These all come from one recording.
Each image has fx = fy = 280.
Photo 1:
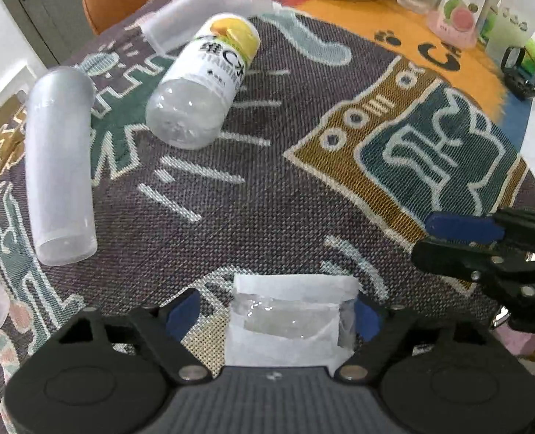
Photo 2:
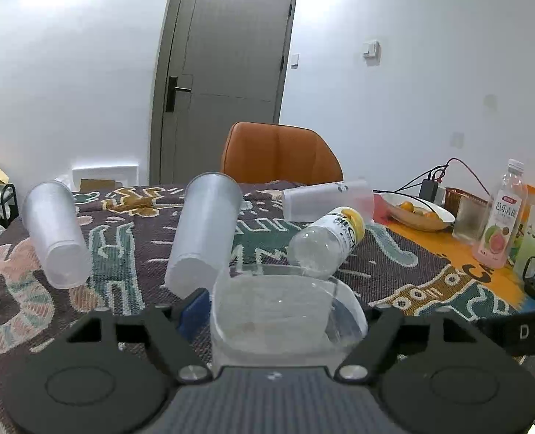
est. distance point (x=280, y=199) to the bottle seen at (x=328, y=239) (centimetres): 27.4
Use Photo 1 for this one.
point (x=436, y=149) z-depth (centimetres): 20.1
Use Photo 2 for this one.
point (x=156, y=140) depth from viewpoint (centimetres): 159.8
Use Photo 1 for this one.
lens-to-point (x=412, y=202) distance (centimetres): 18.6
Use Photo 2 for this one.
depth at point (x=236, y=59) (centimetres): 161.0
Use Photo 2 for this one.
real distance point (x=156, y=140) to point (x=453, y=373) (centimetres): 180.3
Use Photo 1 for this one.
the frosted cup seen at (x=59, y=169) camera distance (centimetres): 16.2
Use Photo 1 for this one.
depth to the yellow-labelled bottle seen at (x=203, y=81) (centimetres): 17.5
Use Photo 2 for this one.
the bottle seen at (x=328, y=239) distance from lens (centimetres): 29.3
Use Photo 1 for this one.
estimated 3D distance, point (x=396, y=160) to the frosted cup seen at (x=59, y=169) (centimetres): 26.2
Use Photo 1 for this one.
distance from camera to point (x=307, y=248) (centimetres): 18.0
